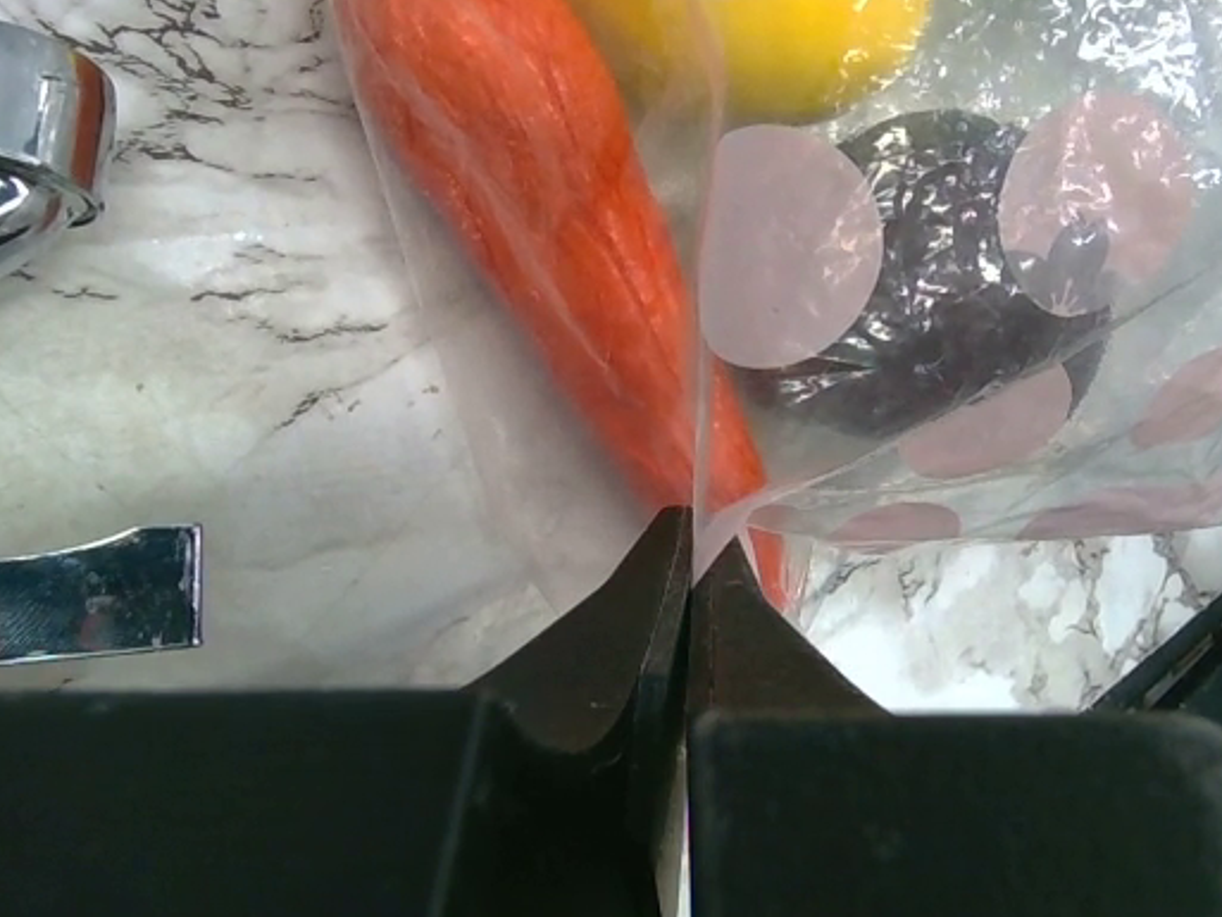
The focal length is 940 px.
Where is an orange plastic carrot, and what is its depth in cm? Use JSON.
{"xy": [482, 82], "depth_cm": 13.9}
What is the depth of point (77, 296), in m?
0.131
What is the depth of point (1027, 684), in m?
0.288
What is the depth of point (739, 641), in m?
0.093
